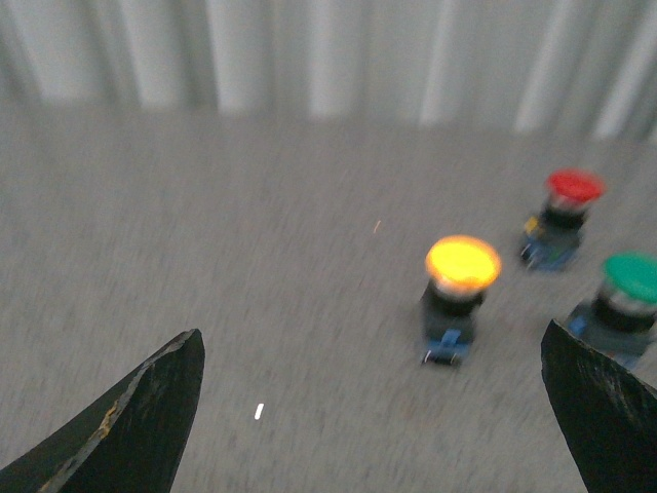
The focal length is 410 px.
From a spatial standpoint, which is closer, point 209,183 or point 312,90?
point 209,183

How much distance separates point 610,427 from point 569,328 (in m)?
0.205

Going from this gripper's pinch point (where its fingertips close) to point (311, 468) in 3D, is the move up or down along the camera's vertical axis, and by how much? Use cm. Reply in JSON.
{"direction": "down", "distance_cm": 8.8}

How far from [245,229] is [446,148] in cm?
30.0

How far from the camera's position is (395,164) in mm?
492

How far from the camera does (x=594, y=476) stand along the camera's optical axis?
8.2 centimetres

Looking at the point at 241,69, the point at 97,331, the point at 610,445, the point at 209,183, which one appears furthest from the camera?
the point at 241,69

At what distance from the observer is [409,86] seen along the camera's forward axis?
1.934 ft

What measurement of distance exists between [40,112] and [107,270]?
18.91 inches

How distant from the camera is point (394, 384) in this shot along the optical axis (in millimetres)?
247

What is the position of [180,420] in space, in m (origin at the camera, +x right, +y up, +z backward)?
(-0.031, -0.036, -0.086)

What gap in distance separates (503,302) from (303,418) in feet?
0.563

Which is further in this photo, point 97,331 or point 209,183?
point 209,183

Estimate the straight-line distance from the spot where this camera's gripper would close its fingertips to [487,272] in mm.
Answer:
137

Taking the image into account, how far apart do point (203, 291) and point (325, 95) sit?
40.1 cm

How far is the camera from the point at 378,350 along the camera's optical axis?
26.7 cm

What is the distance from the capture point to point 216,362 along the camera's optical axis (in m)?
0.259

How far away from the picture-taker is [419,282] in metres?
0.320

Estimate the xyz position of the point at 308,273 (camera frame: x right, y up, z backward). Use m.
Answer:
(-0.016, -0.017, -0.329)

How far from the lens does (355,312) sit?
0.294m

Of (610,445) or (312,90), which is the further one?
(312,90)

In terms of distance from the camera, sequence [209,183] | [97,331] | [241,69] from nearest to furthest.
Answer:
[97,331], [209,183], [241,69]

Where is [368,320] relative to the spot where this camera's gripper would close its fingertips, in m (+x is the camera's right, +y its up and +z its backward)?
(0.019, -0.027, -0.186)

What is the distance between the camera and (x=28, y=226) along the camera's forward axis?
0.384 meters

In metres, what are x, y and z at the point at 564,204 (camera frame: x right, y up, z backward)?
(0.171, 0.035, -0.295)

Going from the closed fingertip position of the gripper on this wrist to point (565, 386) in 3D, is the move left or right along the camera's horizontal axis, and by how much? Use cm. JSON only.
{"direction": "right", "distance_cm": 4.3}

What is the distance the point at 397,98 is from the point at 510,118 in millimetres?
168
